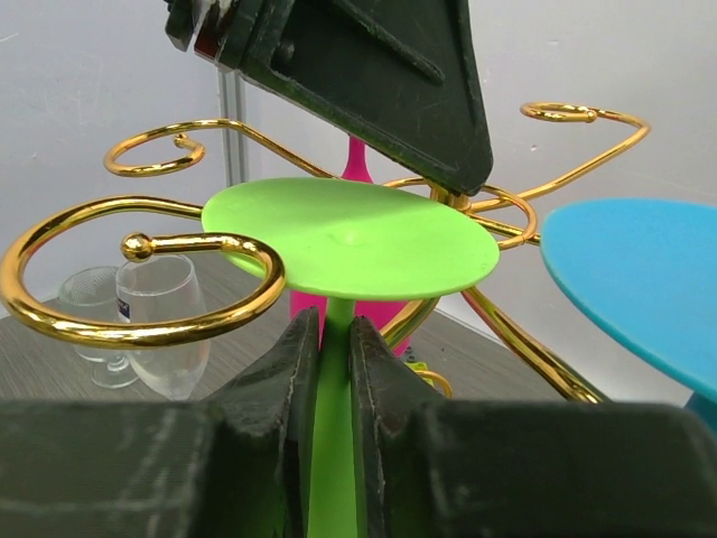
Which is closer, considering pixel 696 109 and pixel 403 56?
pixel 403 56

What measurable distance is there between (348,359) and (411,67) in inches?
3.08

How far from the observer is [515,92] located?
0.508 meters

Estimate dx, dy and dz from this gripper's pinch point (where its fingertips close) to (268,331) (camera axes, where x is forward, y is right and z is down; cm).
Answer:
(44.3, -10.4, 5.9)

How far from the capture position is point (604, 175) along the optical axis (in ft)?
1.583

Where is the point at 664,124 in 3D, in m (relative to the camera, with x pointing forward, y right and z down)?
(0.436, 0.272, -0.128)

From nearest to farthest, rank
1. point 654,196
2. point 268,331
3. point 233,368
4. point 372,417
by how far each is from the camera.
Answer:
1. point 372,417
2. point 654,196
3. point 233,368
4. point 268,331

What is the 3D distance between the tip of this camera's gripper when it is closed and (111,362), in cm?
41.7

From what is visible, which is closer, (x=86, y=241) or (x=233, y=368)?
(x=233, y=368)

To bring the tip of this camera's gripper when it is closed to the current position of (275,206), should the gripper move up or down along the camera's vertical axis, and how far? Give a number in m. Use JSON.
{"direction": "up", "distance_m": 0.035}

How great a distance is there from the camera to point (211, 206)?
0.433ft

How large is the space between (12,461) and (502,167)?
0.560 m

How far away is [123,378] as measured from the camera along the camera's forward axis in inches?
19.53

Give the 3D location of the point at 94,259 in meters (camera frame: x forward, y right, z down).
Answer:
(0.717, -0.400, -0.015)

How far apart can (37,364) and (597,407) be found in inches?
24.14

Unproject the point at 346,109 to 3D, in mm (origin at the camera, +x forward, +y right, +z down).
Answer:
(125, -3, -41)

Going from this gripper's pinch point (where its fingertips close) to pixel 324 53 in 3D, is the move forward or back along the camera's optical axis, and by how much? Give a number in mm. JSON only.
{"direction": "back", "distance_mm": 31}

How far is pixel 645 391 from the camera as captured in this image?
530 mm

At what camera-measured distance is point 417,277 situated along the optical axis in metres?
0.112

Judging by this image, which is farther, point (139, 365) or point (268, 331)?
point (268, 331)

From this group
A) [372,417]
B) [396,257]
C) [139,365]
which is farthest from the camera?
[139,365]

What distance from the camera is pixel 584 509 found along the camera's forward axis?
0.101 ft

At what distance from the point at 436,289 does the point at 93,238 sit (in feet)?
2.380

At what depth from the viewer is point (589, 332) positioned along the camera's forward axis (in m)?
0.550

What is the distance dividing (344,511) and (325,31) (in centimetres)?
12.2

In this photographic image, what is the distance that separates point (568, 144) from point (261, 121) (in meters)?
0.477

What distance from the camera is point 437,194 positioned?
0.512 ft
